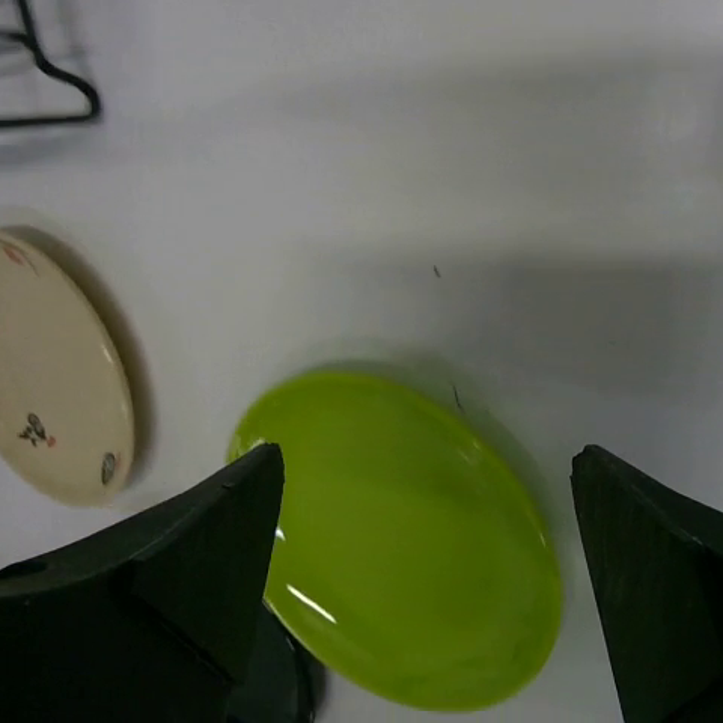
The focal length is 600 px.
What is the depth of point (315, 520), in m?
0.257
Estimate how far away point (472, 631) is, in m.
0.235
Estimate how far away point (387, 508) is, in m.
0.236
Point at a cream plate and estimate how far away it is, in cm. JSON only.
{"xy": [33, 362], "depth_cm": 32.0}
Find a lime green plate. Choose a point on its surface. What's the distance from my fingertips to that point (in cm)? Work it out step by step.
Where the fingertips would meet: at (427, 455), depth ≈ 14.9 cm
Lime green plate: at (413, 576), depth ≈ 24.2 cm
Forward = object depth - fingertip depth = 24.2 - 14.9 = 9.3 cm
Right of the fingertips ≈ -0.8 cm
Down from the fingertips ≈ 6.3 cm
Straight-line distance = √(forward² + right² + down²) = √(9.3² + (-0.8)² + 6.3²) = 11.3 cm
